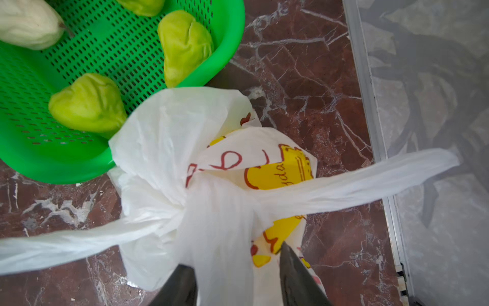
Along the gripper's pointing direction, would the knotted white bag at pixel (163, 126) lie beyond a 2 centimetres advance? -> yes
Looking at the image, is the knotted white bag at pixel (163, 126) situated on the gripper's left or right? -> From what I can see, left.
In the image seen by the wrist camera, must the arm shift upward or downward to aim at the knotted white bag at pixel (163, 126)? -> Up, in its own frame.
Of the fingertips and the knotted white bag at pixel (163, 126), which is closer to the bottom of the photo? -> The fingertips are nearer the bottom of the photo than the knotted white bag at pixel (163, 126).
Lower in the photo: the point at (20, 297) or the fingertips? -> The point at (20, 297) is lower in the photo.
